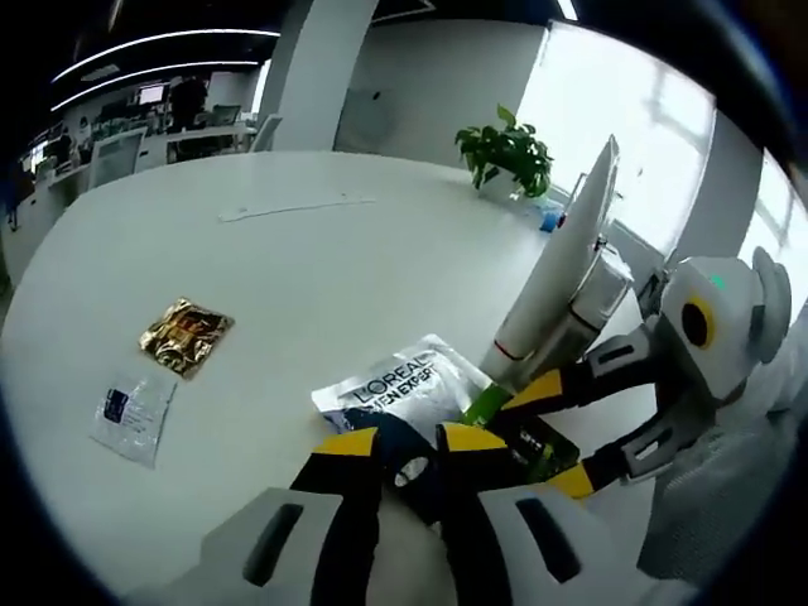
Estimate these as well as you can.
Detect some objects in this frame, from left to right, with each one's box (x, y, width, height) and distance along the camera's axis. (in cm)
office chair: [208, 105, 33, 21], 203.7 cm
office chair: [249, 115, 34, 38], 131.4 cm
green potted plant: [456, 105, 96, 97], 76.1 cm
white tube: [480, 136, 139, 245], 15.0 cm

